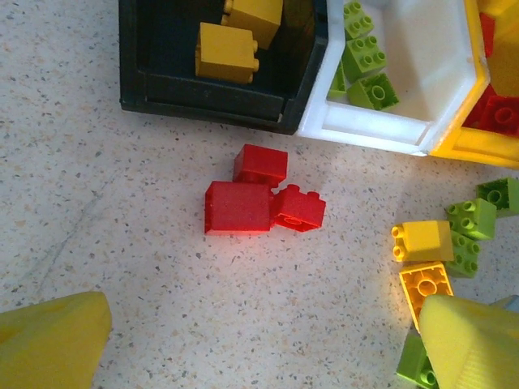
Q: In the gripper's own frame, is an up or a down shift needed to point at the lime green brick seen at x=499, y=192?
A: Down
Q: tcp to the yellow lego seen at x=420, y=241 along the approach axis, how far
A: 14.1 centimeters
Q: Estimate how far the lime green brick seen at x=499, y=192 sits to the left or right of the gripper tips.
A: Right 21.8 centimeters
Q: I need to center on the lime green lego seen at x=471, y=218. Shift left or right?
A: Right
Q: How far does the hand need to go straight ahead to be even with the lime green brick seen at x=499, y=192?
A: 19.5 centimeters
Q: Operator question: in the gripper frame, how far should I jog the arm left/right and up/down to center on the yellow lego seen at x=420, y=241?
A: Right 12.4 centimeters, down 7.4 centimeters
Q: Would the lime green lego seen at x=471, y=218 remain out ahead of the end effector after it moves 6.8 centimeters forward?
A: Yes
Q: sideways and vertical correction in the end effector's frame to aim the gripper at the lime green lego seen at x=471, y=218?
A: Right 17.7 centimeters, down 6.7 centimeters
